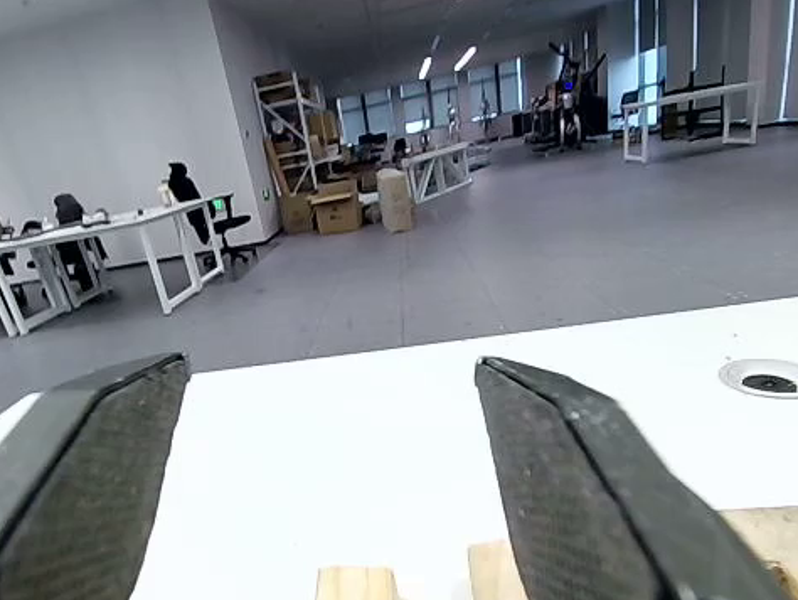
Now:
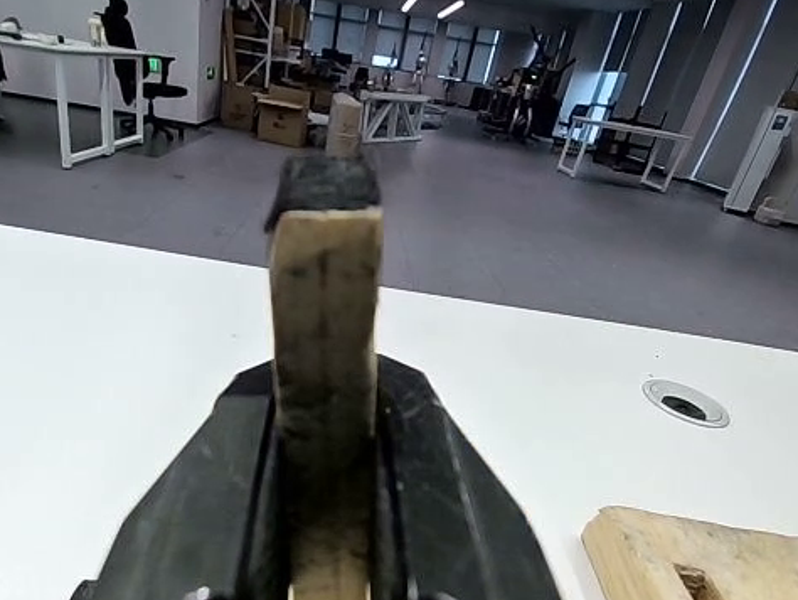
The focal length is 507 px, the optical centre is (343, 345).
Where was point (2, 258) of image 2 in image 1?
hidden
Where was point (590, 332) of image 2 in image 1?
[652, 329]
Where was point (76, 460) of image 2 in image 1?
[165, 575]
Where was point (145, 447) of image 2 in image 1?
[220, 551]
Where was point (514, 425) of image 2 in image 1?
hidden
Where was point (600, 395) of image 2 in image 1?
[667, 393]
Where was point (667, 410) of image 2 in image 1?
[750, 391]
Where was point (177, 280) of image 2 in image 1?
[241, 392]
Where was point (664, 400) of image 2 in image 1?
[745, 381]
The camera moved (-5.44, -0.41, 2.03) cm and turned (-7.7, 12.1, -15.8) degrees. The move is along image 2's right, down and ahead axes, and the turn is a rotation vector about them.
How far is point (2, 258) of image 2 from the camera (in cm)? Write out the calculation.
In image 1: hidden, so can't triangulate
Estimated depth ≈ 41.2 cm
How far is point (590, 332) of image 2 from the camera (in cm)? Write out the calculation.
In image 1: (652, 329)
Lens distortion: small
Corrected for the turn = (652, 329) rotated by (7.7, -12.1, 15.8) degrees = (524, 329)
Parallax in x = 524 - 590 = -66 px
Pixels from centre = 524 - 343 = 181 px
Depth = (focal length * move right - pixels from centre * move ahead) / parallax = (507 * (-5.44) - 181 * 2.03) / (-66) = (-2758.08 - 367.43) / (-66) = -3125.51 / (-66) = 47.4 cm
